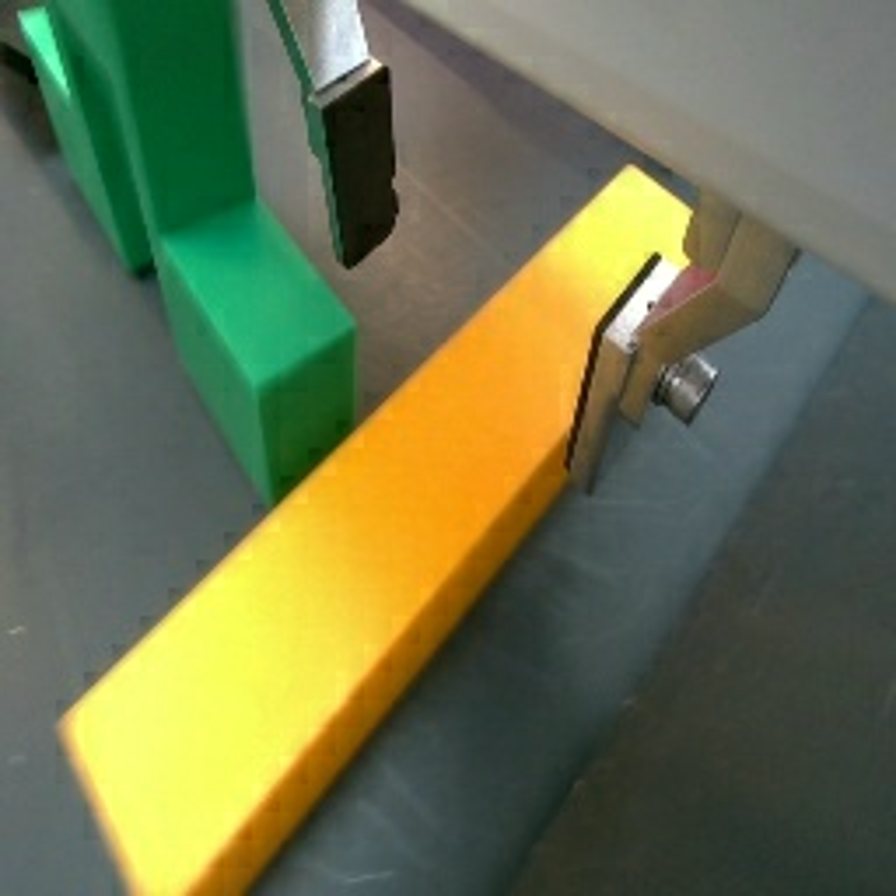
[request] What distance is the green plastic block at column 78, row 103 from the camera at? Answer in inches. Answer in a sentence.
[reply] The green plastic block at column 78, row 103 sits about 6.5in away.
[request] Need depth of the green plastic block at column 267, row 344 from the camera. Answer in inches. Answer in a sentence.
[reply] It's about 5.4in away.
